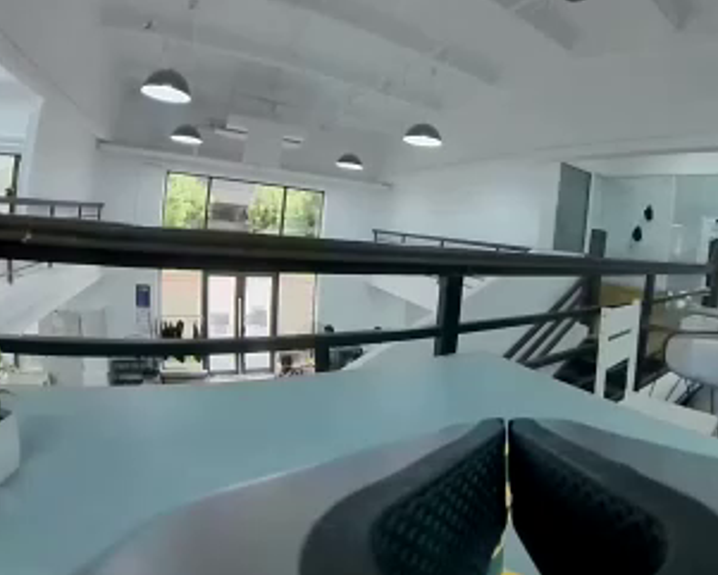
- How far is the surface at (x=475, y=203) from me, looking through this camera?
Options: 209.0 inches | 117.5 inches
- 209.0 inches
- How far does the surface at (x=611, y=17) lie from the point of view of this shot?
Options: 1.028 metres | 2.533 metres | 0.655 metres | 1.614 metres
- 2.533 metres
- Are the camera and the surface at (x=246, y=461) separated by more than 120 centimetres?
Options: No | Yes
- No
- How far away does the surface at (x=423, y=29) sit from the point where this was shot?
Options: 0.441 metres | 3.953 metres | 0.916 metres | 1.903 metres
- 3.953 metres
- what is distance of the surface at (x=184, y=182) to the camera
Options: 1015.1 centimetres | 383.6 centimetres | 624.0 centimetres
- 624.0 centimetres
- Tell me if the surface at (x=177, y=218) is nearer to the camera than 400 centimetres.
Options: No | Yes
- No
